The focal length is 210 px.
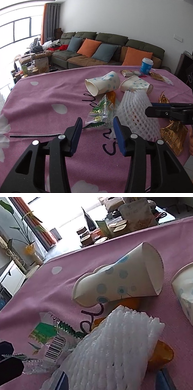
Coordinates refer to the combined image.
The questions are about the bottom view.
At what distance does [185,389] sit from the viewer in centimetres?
12.2

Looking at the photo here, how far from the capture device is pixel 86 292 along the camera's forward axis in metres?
0.21

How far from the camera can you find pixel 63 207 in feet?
15.48

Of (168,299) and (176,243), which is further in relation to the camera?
(176,243)

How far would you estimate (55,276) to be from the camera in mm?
403

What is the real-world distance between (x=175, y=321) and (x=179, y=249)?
123 mm

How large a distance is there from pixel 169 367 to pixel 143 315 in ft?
0.15

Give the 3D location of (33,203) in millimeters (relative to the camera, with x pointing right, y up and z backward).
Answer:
(-1516, 2202, -4612)

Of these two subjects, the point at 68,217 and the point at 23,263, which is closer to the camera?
the point at 23,263

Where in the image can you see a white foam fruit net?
[109, 381]

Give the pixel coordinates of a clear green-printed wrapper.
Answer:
(51,340)

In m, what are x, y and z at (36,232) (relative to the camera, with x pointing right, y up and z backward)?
(-1.083, 1.128, -3.610)

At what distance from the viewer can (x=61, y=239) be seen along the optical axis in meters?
4.01

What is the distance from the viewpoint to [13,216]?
3162 millimetres

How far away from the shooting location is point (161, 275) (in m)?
0.21

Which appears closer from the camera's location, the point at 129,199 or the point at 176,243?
the point at 176,243

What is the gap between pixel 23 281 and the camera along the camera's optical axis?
2959mm

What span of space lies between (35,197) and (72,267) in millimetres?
5101
